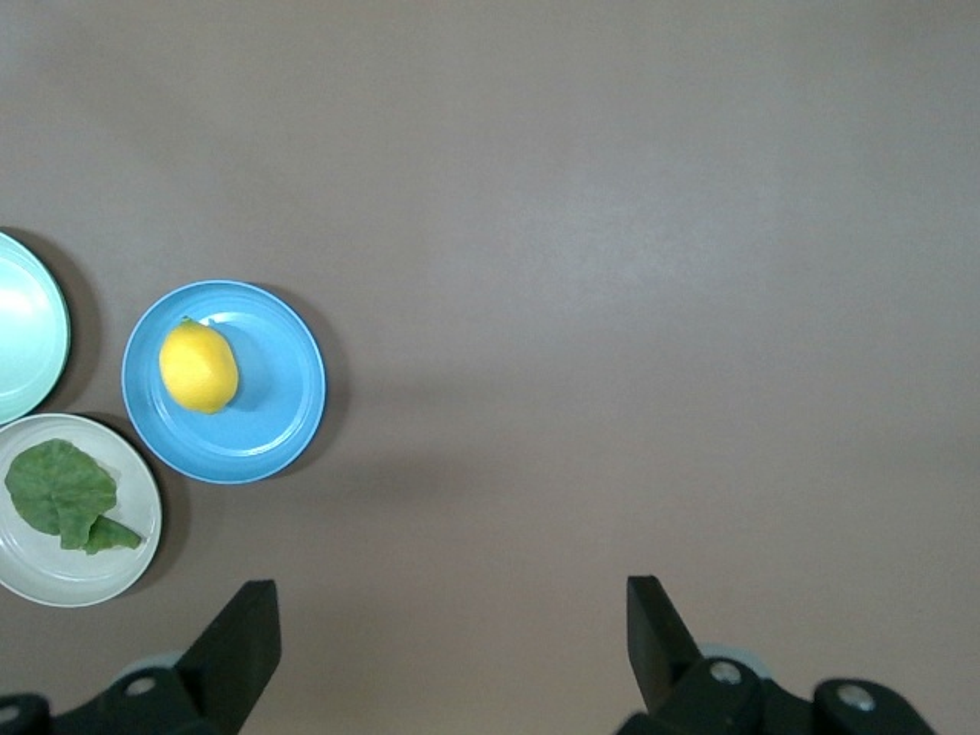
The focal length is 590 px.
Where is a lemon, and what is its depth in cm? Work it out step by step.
Pixel: (201, 369)
Edges: (167, 336), (230, 399)
Apparent size = sqrt((230 - 167)^2 + (399 - 336)^2) = 89 px
Actual size ≈ 7.8 cm
Depth = focal length * actual size / apparent size = 590 * 7.8 / 89 = 51.7 cm
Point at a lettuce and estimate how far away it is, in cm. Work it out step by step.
Pixel: (62, 493)
Edges: (23, 453), (115, 545)
Apparent size = sqrt((115 - 23)^2 + (545 - 453)^2) = 130 px
Actual size ≈ 12.9 cm
Depth = focal length * actual size / apparent size = 590 * 12.9 / 130 = 58.5 cm
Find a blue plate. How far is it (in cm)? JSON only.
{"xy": [273, 418], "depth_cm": 58.2}
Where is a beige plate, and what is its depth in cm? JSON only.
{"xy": [81, 582], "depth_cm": 59.7}
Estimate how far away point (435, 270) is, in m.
0.57
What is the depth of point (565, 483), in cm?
59.2
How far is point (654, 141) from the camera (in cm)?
55.6
